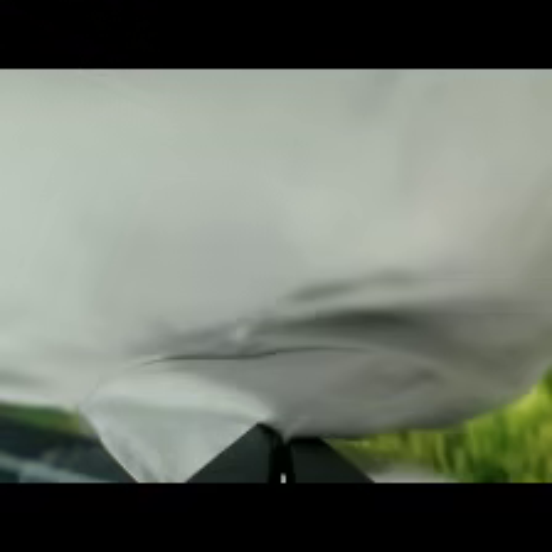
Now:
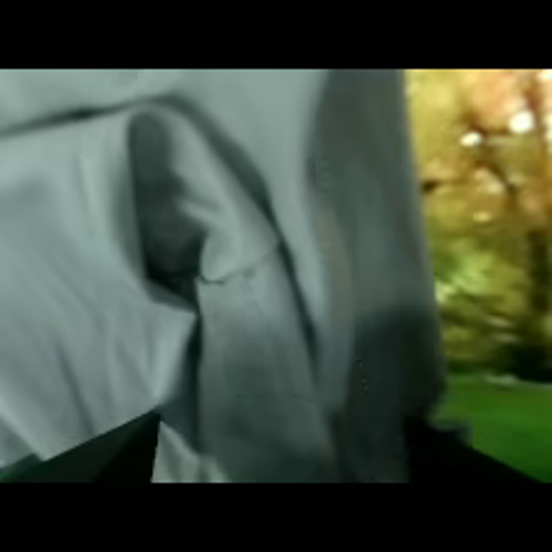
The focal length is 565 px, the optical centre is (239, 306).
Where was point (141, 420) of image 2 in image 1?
on the gripper
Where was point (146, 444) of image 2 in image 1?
on the gripper
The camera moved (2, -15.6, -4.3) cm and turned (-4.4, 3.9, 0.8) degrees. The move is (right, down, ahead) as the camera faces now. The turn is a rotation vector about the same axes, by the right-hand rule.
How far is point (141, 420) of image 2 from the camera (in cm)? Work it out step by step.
Same point in image 1: it moves with the camera, so can't triangulate
Depth by eye: about 15.5 cm
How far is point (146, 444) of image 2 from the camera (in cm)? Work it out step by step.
Same point in image 1: it moves with the camera, so can't triangulate
Depth by eye: about 15.2 cm
